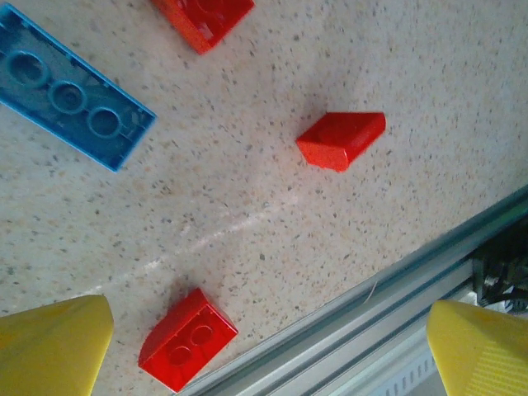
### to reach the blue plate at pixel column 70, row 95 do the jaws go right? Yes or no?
No.

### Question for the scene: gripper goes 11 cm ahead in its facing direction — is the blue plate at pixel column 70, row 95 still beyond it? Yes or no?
No.

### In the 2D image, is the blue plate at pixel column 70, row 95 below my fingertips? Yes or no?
No.

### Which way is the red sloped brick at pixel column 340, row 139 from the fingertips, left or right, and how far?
Roughly 1.5 in right.

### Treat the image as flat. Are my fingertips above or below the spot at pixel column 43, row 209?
In the image, the fingertips are below the spot at pixel column 43, row 209.

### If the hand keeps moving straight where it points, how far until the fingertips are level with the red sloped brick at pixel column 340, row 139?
4.1 in forward.

